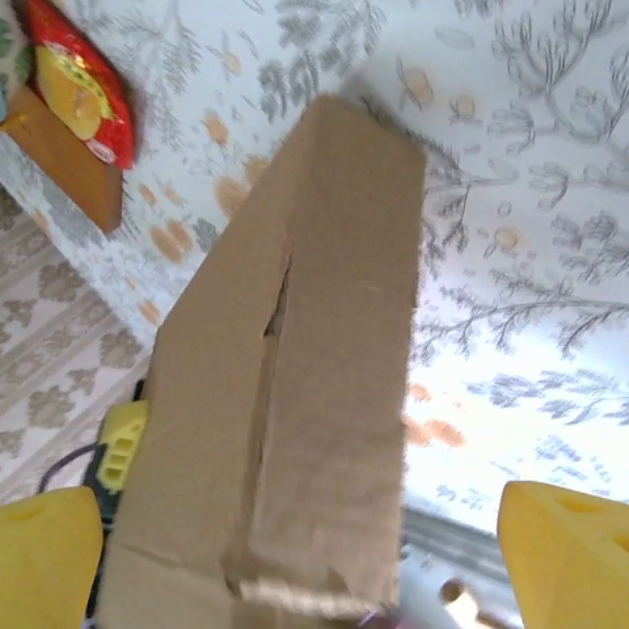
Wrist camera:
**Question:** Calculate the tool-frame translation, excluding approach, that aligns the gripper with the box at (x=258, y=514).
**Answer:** left: 1 centimeter and down: 3 centimeters

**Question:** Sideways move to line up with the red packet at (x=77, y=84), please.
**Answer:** left: 14 centimeters

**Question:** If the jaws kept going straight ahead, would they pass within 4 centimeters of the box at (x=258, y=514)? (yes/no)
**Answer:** yes

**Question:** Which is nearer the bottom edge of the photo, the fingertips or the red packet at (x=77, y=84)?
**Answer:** the fingertips

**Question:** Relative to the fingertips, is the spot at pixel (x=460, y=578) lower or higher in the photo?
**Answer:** lower

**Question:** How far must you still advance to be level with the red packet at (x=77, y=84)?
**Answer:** about 29 centimeters

